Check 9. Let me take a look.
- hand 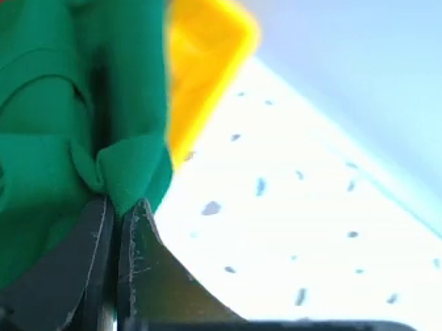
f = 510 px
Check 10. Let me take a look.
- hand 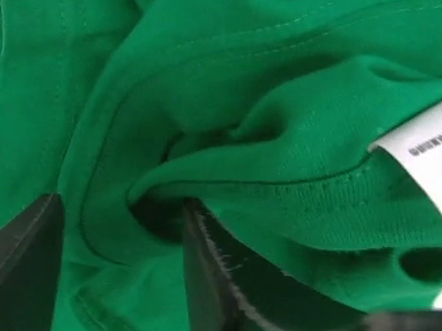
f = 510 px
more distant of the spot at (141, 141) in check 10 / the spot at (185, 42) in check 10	spot at (141, 141) in check 10
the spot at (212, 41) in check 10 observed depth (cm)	11
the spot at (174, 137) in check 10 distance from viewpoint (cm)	14
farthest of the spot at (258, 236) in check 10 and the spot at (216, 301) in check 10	spot at (258, 236) in check 10
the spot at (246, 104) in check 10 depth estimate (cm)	12
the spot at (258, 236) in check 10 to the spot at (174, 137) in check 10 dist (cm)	3
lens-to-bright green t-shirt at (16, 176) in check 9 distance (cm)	13
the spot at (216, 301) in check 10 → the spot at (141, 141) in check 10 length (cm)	7
